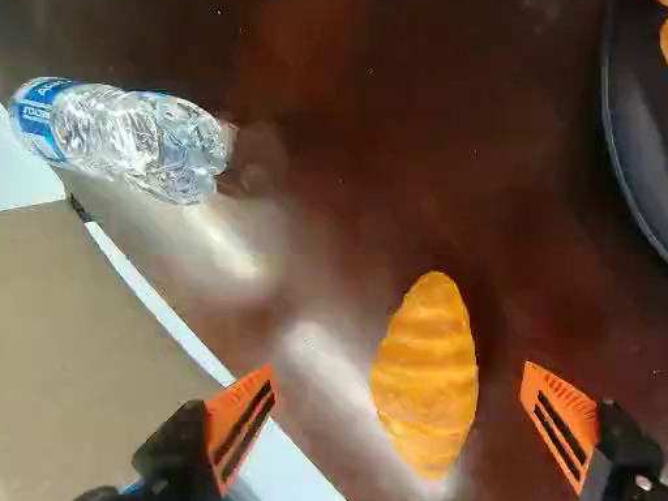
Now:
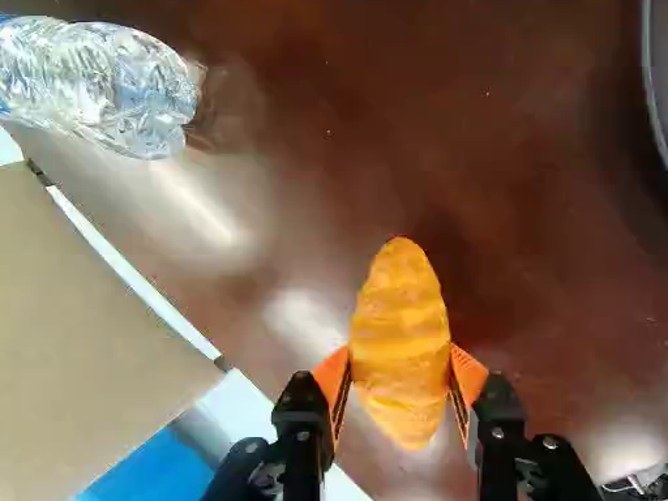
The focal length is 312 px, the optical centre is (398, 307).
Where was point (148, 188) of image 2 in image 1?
[180, 228]
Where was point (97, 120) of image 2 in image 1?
[143, 172]
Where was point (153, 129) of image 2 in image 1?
[189, 180]
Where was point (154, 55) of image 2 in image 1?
[194, 119]
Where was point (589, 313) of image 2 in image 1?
[577, 343]
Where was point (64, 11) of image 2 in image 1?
[117, 78]
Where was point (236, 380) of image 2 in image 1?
hidden
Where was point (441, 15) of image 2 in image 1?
[435, 88]
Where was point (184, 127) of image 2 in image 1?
[216, 177]
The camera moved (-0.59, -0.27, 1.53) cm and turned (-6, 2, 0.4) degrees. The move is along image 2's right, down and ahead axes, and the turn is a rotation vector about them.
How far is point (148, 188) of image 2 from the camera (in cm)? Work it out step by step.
In image 1: (180, 228)
Lens distortion: small
Without the rotation = (180, 228) rotated by (6, -2, -0.4) degrees = (155, 191)
Parallax in x = 155 - 148 = 7 px, too small to triangulate
Depth ≈ 22.0 cm
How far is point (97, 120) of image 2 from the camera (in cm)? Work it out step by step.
In image 1: (143, 172)
Lens distortion: too large to triangulate
Depth ≈ 15.7 cm
